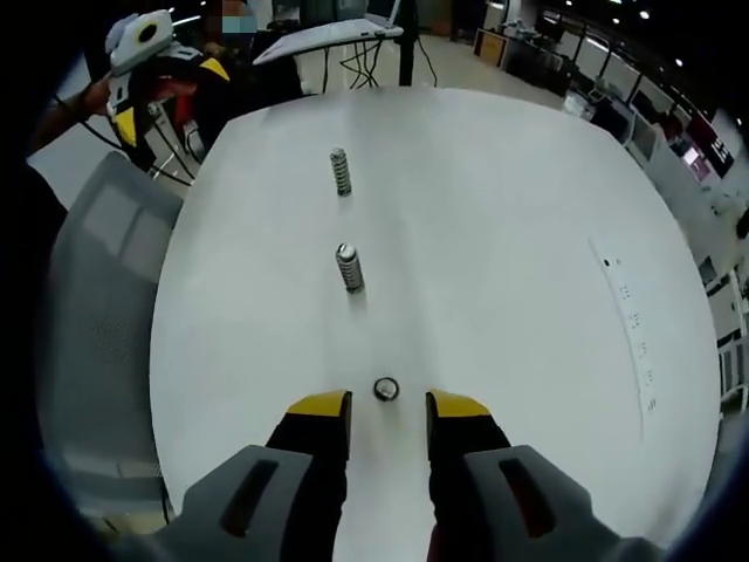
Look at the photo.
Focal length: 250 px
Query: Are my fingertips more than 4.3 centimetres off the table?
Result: Yep
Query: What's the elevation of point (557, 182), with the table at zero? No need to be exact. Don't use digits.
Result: Zero centimetres
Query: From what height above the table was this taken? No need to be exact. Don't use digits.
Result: Twenty centimetres
